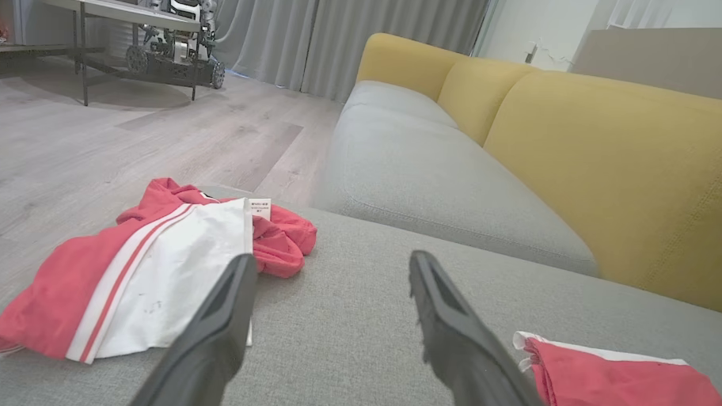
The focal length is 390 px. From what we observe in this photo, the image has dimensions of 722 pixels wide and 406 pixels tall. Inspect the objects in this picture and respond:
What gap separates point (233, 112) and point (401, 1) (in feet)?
5.786

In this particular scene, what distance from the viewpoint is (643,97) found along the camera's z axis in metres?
0.881

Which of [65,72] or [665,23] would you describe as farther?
[65,72]

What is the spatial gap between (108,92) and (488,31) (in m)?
2.528

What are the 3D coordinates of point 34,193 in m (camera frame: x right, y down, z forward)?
(-0.895, -0.026, 0.966)

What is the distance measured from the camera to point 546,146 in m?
1.147

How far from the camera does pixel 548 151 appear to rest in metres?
1.130

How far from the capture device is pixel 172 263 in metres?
0.287

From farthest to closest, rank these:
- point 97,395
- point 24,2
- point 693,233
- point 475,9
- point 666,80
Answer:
1. point 475,9
2. point 24,2
3. point 666,80
4. point 693,233
5. point 97,395

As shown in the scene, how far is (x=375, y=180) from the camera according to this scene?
2.520 ft

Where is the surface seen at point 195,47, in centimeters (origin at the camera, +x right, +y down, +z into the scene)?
(-106.9, -99.9, 238.4)

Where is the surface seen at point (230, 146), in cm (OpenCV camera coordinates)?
(-58.1, -25.3, 166.9)

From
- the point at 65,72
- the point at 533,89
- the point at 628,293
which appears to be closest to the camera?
the point at 628,293

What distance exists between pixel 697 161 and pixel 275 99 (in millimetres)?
2435

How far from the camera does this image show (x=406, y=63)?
249.6cm

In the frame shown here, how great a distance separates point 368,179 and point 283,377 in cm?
52.6

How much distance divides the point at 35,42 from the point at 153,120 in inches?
32.04

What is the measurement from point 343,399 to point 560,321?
281 millimetres

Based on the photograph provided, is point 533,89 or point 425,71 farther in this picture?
point 425,71

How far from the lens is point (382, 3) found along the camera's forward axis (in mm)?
3081

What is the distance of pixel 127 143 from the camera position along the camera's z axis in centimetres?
140.1

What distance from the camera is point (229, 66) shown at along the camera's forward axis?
10.787ft

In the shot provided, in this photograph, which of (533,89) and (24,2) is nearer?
(533,89)
